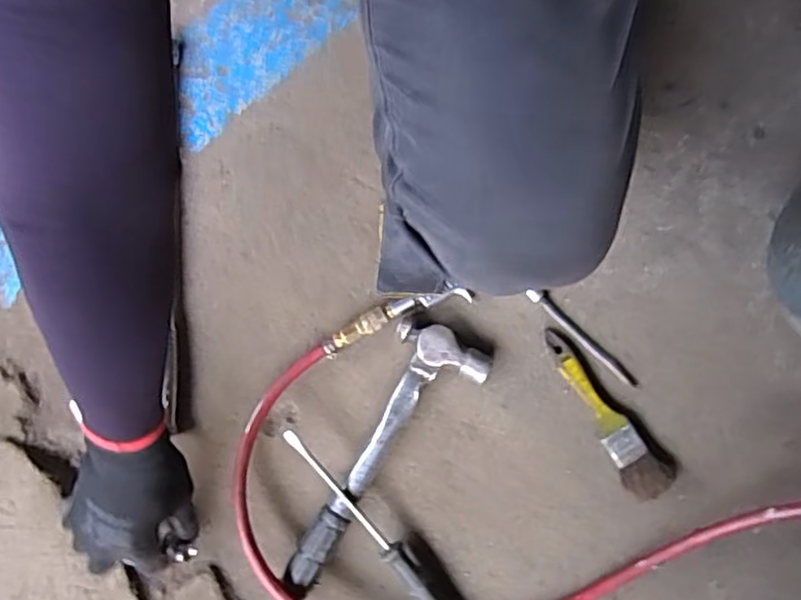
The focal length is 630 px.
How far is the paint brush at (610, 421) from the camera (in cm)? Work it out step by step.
Edges: (543, 334), (671, 484)
True span across the view ~ 19.4 cm
Span in the image = sqrt((671 - 543)**2 + (484 - 334)**2) = 197 px
Distance from the camera = focal length * true span / span in the image = 630 * 19.4 / 197 = 62.0 cm
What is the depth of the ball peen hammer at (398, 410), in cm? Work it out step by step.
Edges: (477, 349), (285, 577)
True span across the view ~ 29.4 cm
Span in the image = sqrt((477 - 285)**2 + (577 - 349)**2) = 298 px
Distance from the camera = focal length * true span / span in the image = 630 * 29.4 / 298 = 62.2 cm
